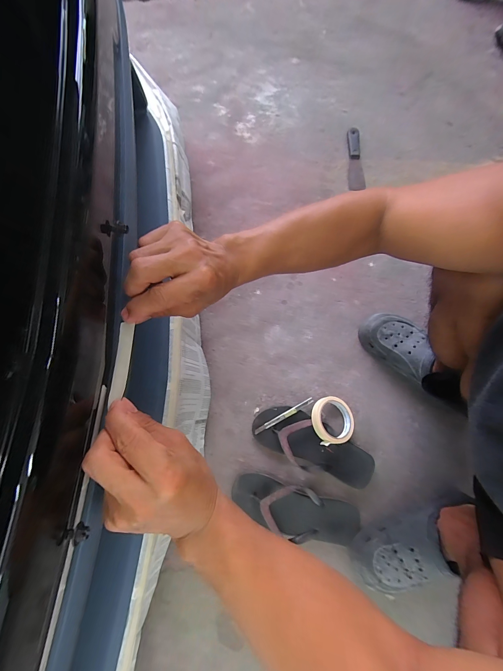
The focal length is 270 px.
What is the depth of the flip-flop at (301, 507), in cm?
55.0
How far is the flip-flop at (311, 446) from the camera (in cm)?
57.9
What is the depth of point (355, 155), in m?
0.759
